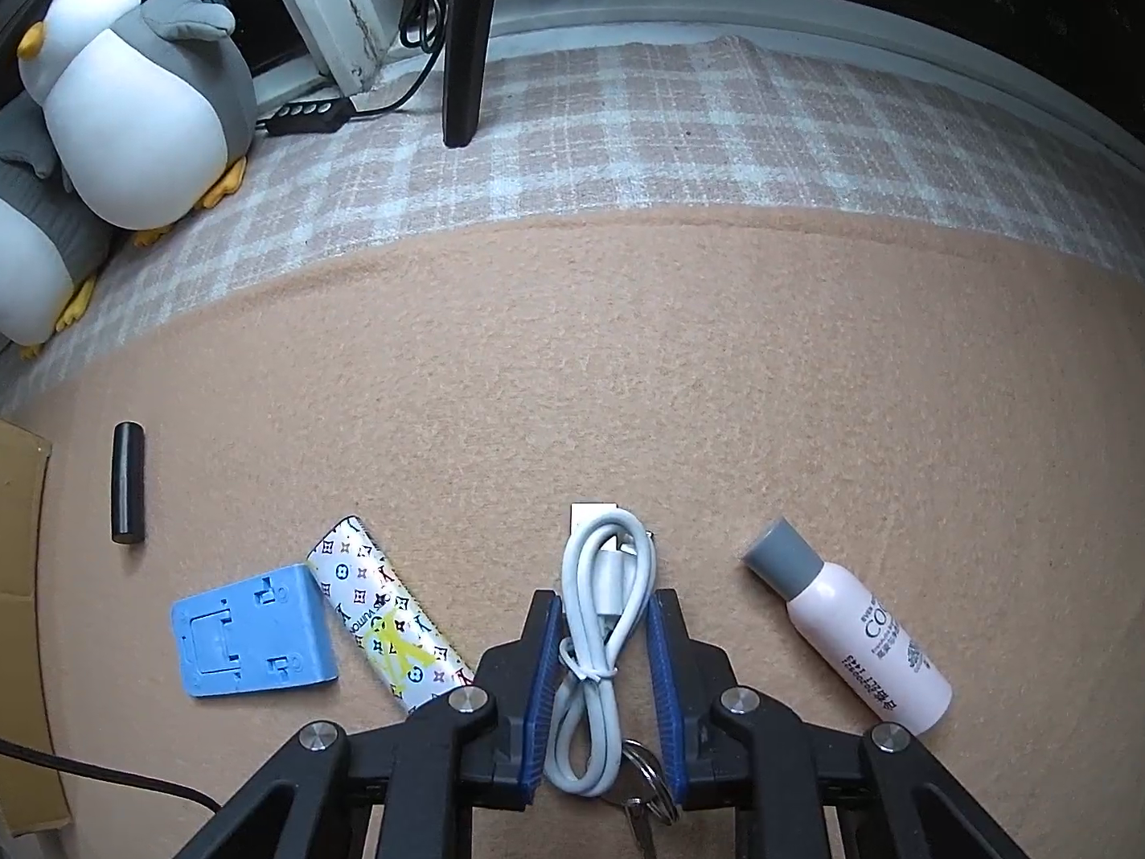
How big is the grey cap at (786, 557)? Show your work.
Real span ≈ 1.4 cm
Edges: (765, 580), (804, 540)
Span in pixels = sqrt((804 - 765)^2 + (580 - 540)^2) = 56 px
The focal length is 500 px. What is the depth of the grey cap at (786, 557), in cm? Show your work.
Depth = focal length * real span / span in pixels = 500 * 1.4 / 56 = 12.5 cm
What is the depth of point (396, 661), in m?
0.117
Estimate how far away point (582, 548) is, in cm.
11.9
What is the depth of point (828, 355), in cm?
14.1
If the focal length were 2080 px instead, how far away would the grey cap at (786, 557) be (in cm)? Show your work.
Depth = focal length * real span / span in pixels = 2080 * 1.4 / 56 = 52.0 cm
